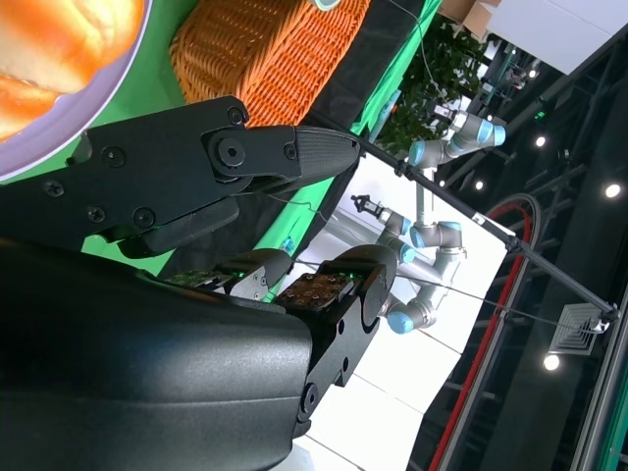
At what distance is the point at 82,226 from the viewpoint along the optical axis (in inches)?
2.64

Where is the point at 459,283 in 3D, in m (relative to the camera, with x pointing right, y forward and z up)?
(0.808, 2.178, -0.277)

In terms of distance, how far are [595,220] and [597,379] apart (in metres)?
1.513

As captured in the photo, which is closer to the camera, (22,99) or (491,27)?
(22,99)

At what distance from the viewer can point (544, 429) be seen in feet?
8.879

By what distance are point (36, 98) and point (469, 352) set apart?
441.1 centimetres

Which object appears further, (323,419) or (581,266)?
(581,266)

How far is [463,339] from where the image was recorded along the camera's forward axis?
1984 millimetres

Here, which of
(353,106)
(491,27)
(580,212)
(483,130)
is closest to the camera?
(353,106)

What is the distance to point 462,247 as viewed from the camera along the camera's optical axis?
181.4 centimetres

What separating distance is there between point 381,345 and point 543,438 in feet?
5.482

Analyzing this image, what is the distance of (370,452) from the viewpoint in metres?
1.875

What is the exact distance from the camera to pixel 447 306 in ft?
6.626

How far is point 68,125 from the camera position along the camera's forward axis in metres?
0.224

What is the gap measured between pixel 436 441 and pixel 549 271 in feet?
11.573

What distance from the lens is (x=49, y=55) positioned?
0.415 ft

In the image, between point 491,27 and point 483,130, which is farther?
point 491,27

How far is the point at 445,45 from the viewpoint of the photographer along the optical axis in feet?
13.769

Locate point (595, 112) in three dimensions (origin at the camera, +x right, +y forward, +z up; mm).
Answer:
(2967, 4040, 1315)

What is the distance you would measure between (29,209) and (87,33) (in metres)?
0.107

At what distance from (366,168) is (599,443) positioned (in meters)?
2.100

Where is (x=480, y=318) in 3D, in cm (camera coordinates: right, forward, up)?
(171.8, 403.1, -89.0)

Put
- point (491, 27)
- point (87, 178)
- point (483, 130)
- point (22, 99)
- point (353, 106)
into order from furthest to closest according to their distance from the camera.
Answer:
1. point (491, 27)
2. point (483, 130)
3. point (353, 106)
4. point (22, 99)
5. point (87, 178)
